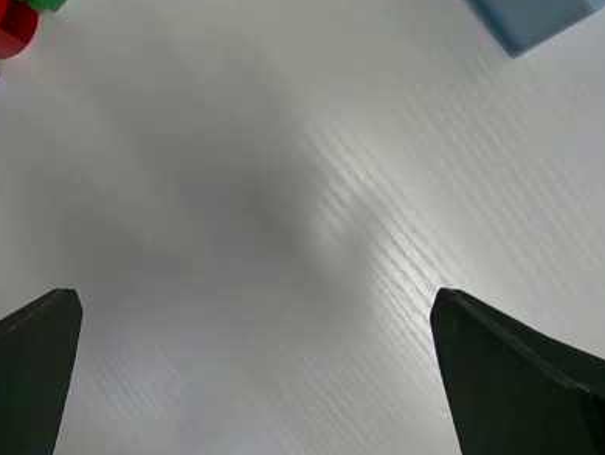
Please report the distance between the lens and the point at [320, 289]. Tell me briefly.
From where the picture was taken, the point at [320, 289] is about 27.4 centimeters away.

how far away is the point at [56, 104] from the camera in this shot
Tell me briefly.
From where the picture was taken, the point at [56, 104] is about 26.8 centimeters away.

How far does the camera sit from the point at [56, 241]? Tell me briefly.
Seen from the camera, the point at [56, 241] lies at a depth of 27.2 centimeters.

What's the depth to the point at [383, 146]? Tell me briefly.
The distance from the camera to the point at [383, 146] is 27.1 centimeters.

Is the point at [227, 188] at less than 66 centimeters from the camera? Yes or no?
yes

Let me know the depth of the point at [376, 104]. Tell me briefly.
The range from the camera to the point at [376, 104] is 26.9 centimeters.

